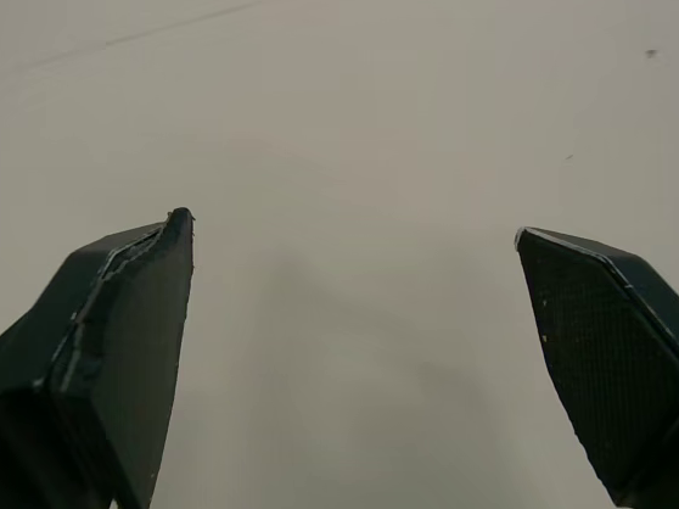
Checking: how far is the point at (x=595, y=246) from my camera right now?
1) 11.6cm 2) 17.2cm 3) 7.8cm 4) 5.3cm
Answer:
3) 7.8cm
Checking: how far is the point at (x=76, y=256) from my camera right now?
1) 6.9cm 2) 3.6cm 3) 1.9cm 4) 1.0cm
Answer:
1) 6.9cm
Checking: how far is the point at (x=673, y=501) from my camera right now?
1) 6.0cm 2) 12.2cm
Answer:
1) 6.0cm
